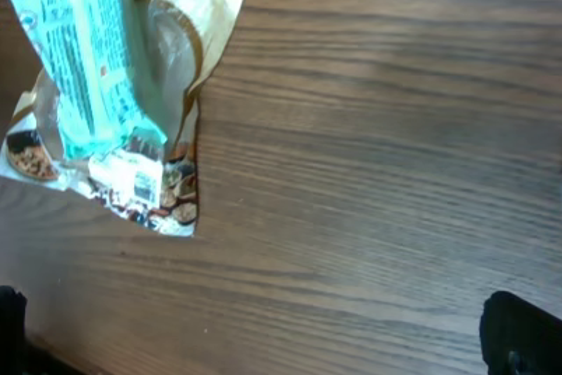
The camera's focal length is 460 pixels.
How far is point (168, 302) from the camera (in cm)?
36.2
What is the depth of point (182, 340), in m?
0.37
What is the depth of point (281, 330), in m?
0.31
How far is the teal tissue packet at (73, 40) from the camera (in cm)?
25.4
